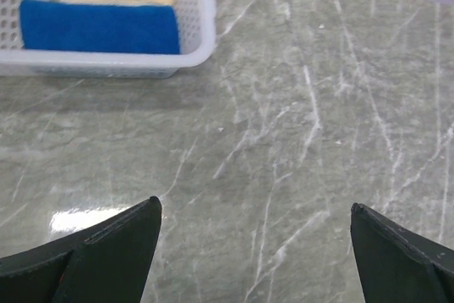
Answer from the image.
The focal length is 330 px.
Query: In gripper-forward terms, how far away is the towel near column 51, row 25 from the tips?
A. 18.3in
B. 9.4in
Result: B.
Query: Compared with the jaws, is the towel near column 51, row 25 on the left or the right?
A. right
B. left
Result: B.
